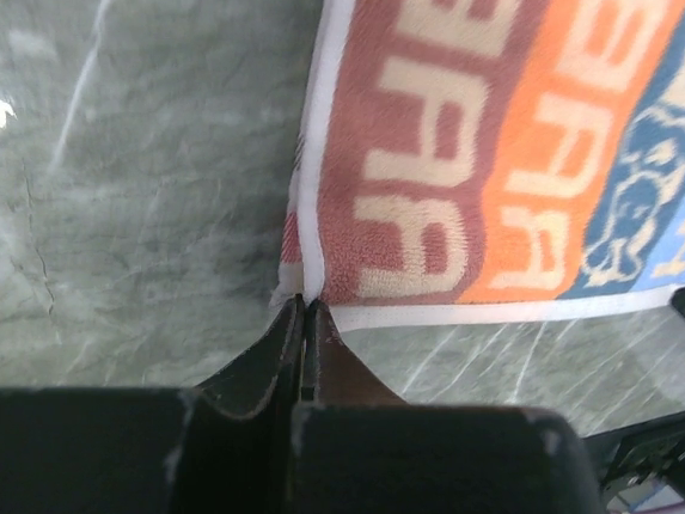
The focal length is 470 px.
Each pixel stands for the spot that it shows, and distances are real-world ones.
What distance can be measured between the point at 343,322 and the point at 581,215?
113 millimetres

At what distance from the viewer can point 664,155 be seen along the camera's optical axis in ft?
0.66

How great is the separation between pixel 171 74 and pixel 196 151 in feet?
0.07

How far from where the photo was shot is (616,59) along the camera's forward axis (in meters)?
0.16

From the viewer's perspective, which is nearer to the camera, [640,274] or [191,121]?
[191,121]

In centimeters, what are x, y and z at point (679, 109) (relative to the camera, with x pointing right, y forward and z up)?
(13.6, 19.1, 6.0)

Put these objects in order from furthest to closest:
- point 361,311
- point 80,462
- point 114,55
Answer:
1. point 361,311
2. point 114,55
3. point 80,462

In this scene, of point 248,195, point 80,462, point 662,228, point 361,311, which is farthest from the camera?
point 662,228

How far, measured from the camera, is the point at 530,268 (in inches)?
7.84

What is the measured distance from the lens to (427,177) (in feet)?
0.51

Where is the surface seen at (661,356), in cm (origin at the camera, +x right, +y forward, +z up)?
(22.5, 33.3, -7.0)

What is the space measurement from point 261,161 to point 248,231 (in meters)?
0.02

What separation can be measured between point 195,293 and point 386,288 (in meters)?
0.07

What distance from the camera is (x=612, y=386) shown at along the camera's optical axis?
1.068 ft

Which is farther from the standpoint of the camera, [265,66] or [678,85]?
[678,85]

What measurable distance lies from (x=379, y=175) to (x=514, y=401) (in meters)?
0.20

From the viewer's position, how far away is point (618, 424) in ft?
1.20

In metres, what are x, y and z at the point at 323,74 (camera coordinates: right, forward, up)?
(-0.005, 0.130, 0.051)

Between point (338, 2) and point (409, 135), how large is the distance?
0.143ft

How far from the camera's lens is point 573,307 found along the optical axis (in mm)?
238

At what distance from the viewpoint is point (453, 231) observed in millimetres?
169

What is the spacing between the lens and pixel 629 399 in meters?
0.35
